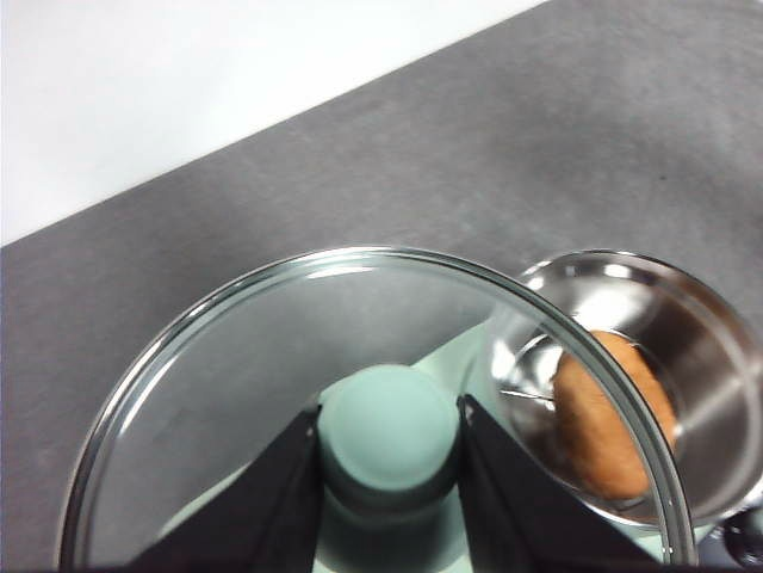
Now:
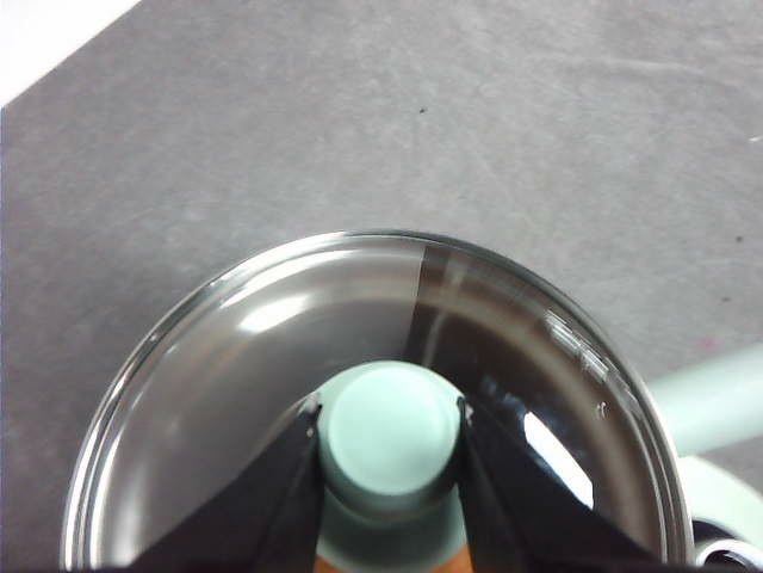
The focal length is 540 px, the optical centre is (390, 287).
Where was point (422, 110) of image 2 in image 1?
[662, 177]
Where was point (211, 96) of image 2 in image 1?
[509, 118]
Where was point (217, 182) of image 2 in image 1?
[500, 178]
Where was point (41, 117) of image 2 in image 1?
[394, 96]
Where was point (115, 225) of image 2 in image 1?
[428, 183]
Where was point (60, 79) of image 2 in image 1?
[411, 73]
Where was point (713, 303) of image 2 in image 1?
out of view
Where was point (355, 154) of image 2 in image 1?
[601, 192]
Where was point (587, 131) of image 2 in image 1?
out of view
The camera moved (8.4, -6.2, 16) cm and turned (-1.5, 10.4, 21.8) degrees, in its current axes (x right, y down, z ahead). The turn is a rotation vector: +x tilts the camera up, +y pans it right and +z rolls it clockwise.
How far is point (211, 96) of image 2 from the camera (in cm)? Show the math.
Same point in image 1: (509, 118)
Lens distortion: small
With the camera's turn undone = (509, 118) rotated by (1.5, -10.4, -21.8) degrees = (339, 91)
Parallax in x = 339 - 211 = 128 px
Pixels from centre = 339 - 390 = -51 px
Depth = (focal length * move right - pixels from centre * move ahead) / parallax = (540 * 8.4 - (-51) * 16) / 128 = (4536 - (-816)) / 128 = 5352 / 128 = 41.8 cm
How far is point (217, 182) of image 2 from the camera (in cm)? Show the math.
Same point in image 1: (500, 178)
Lens distortion: small
With the camera's turn undone = (500, 178) rotated by (1.5, -10.4, -21.8) degrees = (353, 150)
Parallax in x = 353 - 217 = 136 px
Pixels from centre = 353 - 390 = -37 px
Depth = (focal length * move right - pixels from centre * move ahead) / parallax = (540 * 8.4 - (-37) * 16) / 136 = (4536 - (-592)) / 136 = 5128 / 136 = 37.7 cm
